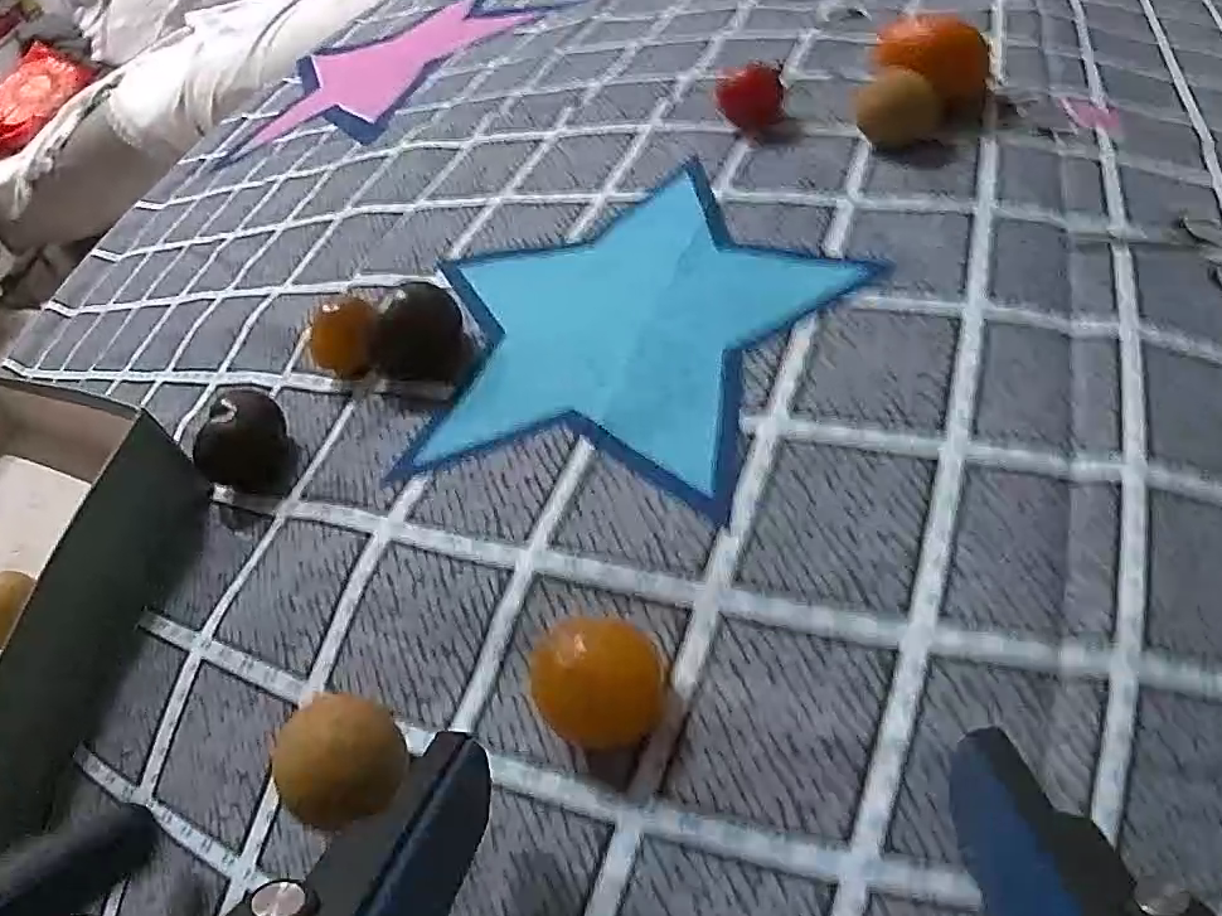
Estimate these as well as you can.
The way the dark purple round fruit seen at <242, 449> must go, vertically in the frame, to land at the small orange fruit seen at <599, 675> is down.
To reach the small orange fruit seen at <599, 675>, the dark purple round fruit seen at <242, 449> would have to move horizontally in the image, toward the right.
